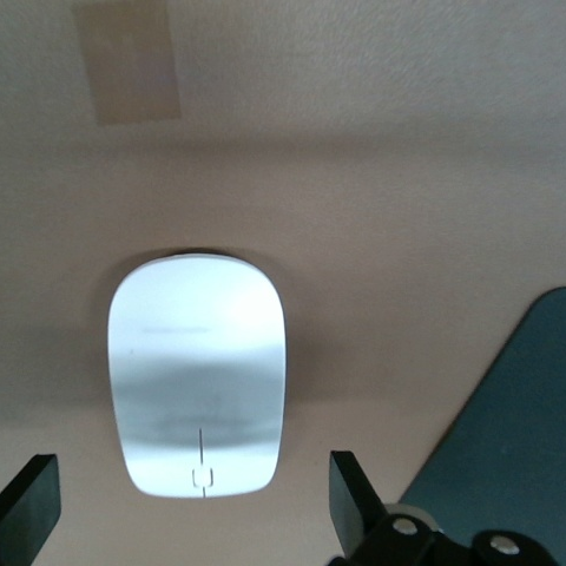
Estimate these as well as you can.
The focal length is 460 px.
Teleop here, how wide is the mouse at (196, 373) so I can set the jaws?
0.061 m.

